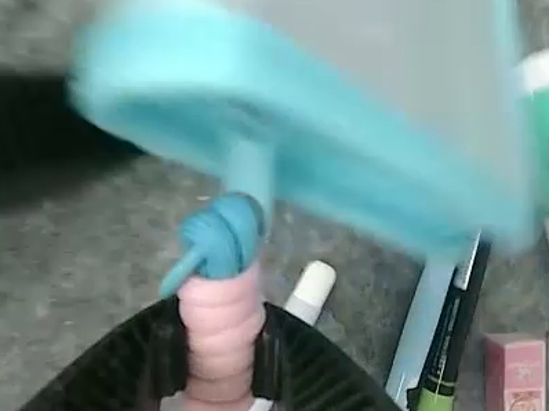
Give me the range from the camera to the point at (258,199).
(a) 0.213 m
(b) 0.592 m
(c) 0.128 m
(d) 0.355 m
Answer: c
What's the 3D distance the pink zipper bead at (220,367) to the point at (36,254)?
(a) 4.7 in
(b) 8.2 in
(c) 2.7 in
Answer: a
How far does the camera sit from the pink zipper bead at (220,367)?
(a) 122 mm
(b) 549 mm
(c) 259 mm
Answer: a
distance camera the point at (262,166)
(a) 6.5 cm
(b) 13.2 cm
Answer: b
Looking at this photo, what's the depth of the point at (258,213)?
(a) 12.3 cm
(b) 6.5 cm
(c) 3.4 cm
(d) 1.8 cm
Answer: a
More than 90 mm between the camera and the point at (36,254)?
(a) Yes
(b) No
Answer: a
